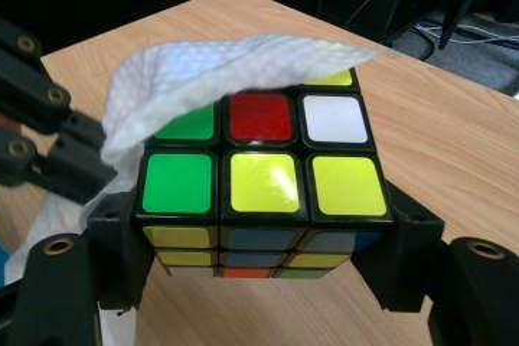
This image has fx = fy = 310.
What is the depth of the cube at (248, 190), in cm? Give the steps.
Real size ~ 5.4 cm
Endpoints: (135, 214), (380, 164)
Apparent size = sqrt((380 - 135)**2 + (214 - 164)**2) = 250 px
Depth = focal length * real size / apparent size = 310 * 5.4 / 250 = 6.7 cm
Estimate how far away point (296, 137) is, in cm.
7.1
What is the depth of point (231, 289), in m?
0.188
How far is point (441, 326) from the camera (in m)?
0.062
